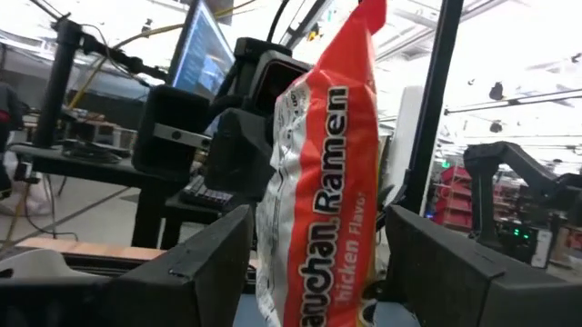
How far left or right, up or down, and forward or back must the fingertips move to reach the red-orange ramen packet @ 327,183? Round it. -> right: 0 cm; up: 2 cm; back: 1 cm
